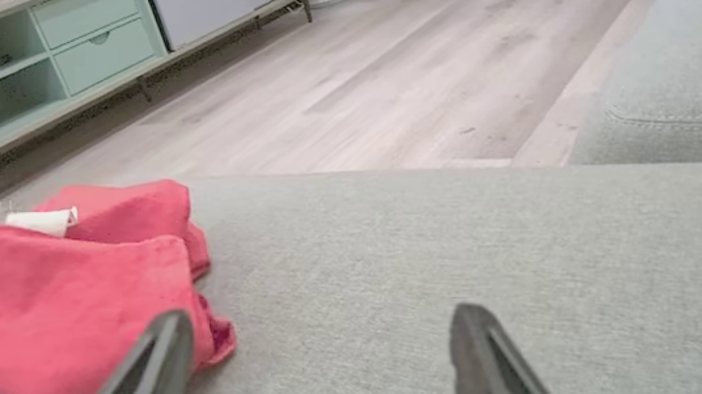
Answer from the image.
depth at the surface at (227, 240) (m) ... 0.40
depth at the surface at (176, 160) (m) ... 1.80
depth at the surface at (428, 4) (m) ... 2.72
depth at the surface at (132, 104) (m) ... 2.53
depth at the surface at (694, 365) (m) ... 0.21
